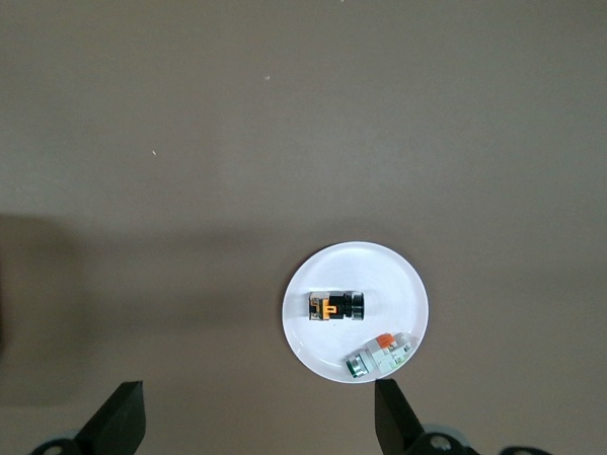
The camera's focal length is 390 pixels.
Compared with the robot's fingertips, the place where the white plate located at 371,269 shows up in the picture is higher.
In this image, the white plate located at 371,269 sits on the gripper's right.
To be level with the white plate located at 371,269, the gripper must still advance 33 centimetres.
